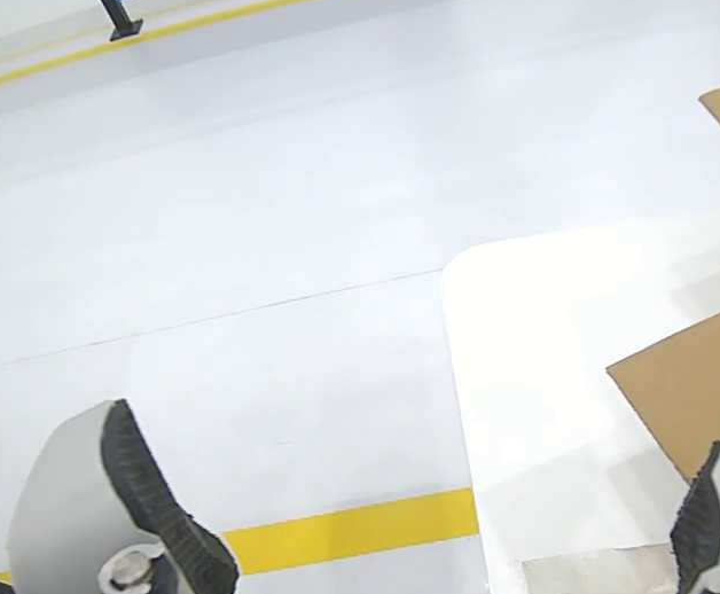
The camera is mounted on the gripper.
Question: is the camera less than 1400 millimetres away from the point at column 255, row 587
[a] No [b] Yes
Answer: b

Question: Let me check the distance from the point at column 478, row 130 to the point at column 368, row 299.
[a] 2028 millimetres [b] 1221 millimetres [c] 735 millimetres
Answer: c

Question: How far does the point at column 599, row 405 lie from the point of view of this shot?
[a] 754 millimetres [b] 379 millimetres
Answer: b

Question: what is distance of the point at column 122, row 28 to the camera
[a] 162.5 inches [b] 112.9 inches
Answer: b

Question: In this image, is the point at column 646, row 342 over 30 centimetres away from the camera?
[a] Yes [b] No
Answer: a

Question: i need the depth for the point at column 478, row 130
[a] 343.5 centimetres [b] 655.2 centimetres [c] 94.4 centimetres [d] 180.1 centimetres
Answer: d

